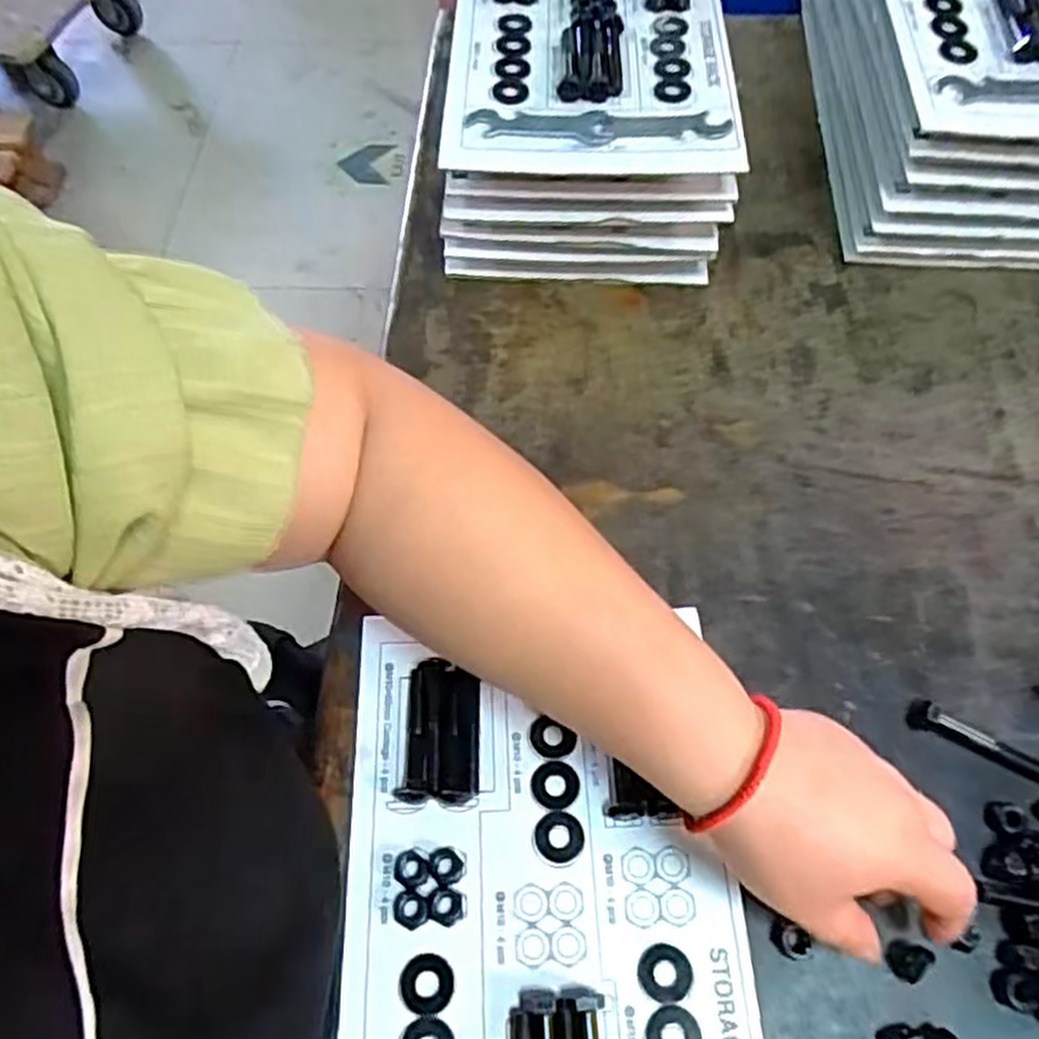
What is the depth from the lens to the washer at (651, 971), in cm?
36.6
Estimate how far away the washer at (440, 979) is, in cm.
36.3
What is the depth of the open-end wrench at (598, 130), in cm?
50.3
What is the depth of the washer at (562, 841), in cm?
39.5
